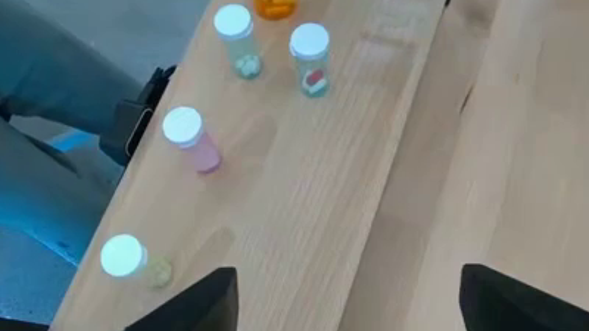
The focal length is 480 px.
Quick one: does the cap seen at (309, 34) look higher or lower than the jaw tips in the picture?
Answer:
higher
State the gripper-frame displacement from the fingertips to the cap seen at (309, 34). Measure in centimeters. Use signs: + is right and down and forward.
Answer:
[-1.4, -5.1, 25.5]
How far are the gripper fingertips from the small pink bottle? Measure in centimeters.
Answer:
23.9
